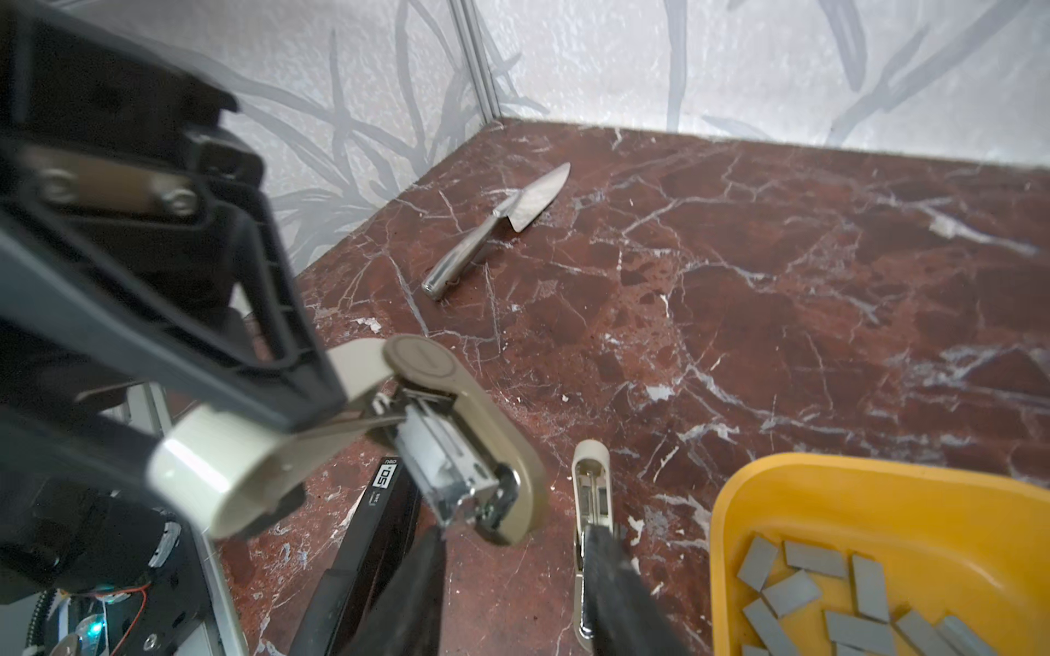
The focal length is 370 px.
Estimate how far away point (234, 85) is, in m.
0.51
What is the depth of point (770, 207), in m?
0.40
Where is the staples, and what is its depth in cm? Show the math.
Position in the image: (788, 593)
Opposite edges: (770, 606), (814, 581)
Size in pixels = √((814 − 770)² + (606 − 581)²) = 51 px
Physical size ≈ 2.8 cm
Distance from the camera = focal length × physical size ÷ size in pixels = 370 × 2.8 ÷ 51 = 20.3 cm
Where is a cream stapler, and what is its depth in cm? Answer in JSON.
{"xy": [471, 398], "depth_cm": 11.7}
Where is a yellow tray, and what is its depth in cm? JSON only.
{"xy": [738, 488], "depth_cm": 19.4}
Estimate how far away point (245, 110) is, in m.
0.53
